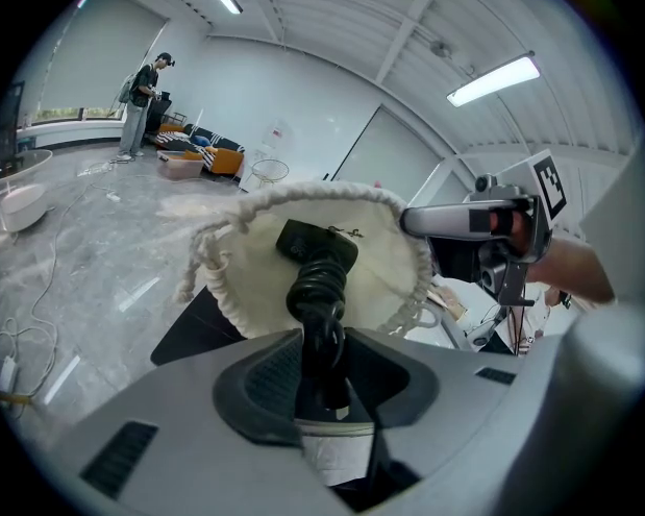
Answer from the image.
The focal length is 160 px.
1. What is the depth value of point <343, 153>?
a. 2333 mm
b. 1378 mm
a
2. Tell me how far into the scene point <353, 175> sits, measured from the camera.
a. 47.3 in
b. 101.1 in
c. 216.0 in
b
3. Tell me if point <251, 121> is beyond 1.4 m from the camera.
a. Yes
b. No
a
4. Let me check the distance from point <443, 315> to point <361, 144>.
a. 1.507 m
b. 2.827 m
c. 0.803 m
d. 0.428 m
b
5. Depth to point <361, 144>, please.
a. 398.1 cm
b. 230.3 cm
b
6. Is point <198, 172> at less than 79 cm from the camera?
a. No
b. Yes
a
